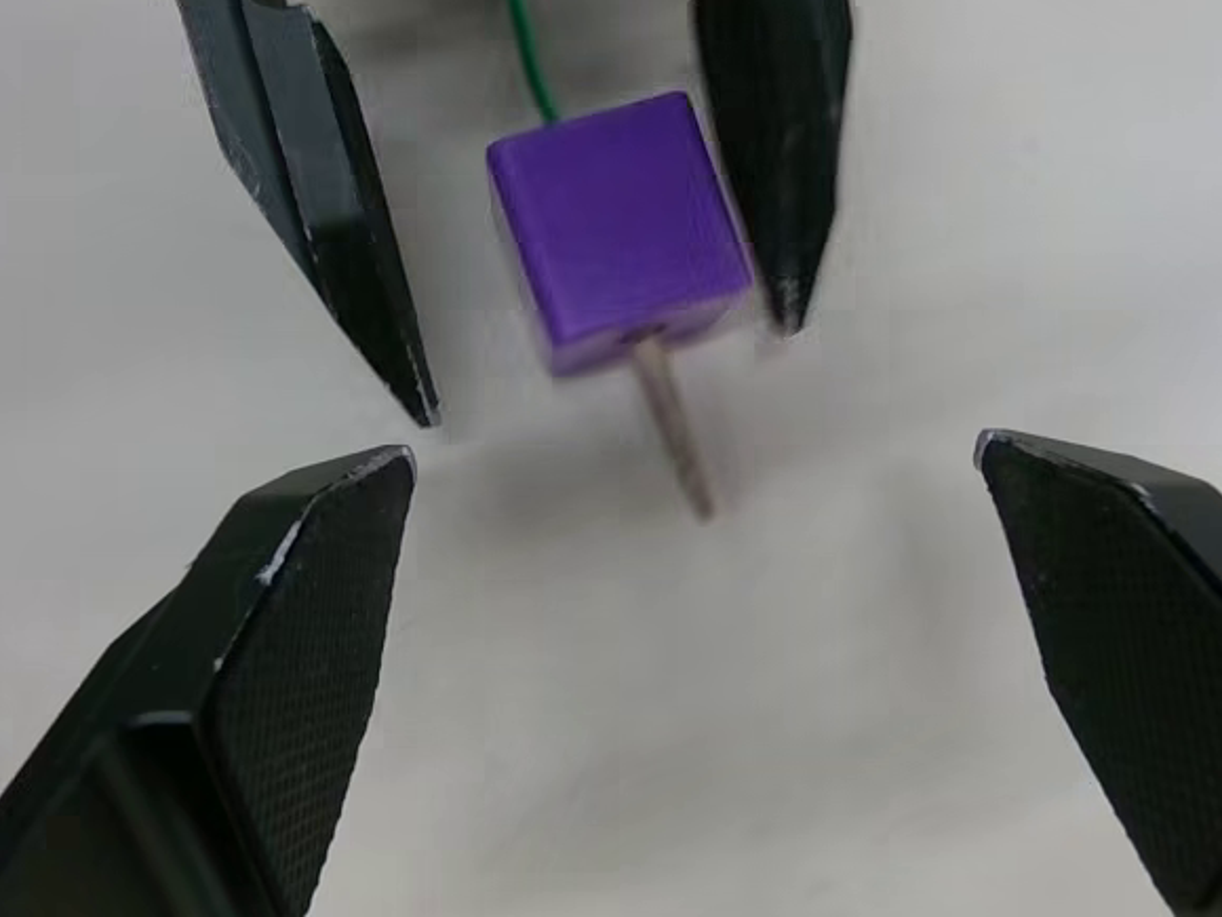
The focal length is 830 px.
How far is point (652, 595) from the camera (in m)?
0.133
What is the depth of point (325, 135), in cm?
10.3
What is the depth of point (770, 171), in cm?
12.2
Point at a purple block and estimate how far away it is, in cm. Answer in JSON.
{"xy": [620, 226], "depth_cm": 11.3}
